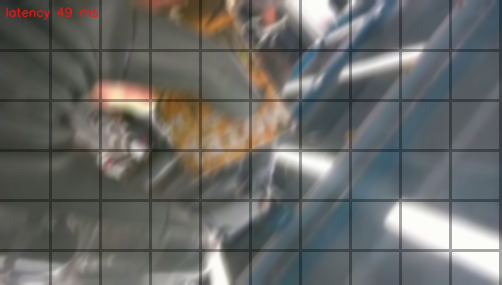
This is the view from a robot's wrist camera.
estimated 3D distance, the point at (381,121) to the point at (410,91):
0.44 m
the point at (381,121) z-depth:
2.57 m
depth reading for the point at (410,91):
2.60 m
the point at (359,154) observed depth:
2.56 m
